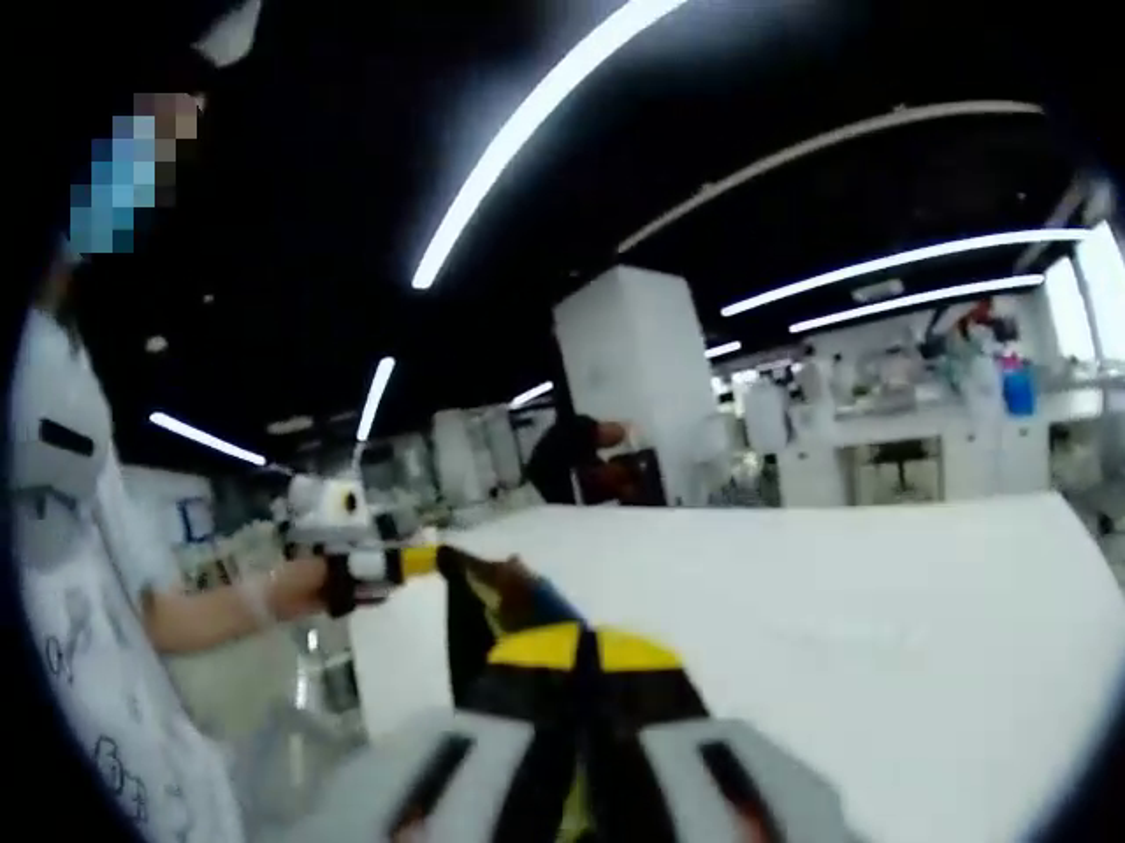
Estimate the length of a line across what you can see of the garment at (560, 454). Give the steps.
Physical size: about 39.6 cm
Edge pixels: (539, 442), (583, 468)
Size in the image = sqrt((583 - 539)^2 + (468 - 442)^2) = 51 px
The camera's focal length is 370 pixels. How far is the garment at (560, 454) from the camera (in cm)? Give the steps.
Depth = focal length * physical size / size in the image = 370 * 39.6 / 51 = 287.3 cm
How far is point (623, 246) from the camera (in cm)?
293.5
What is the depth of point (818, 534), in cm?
76.1
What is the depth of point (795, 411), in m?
2.215
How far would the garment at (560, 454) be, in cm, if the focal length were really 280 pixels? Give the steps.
Depth = focal length * physical size / size in the image = 280 * 39.6 / 51 = 217.4 cm
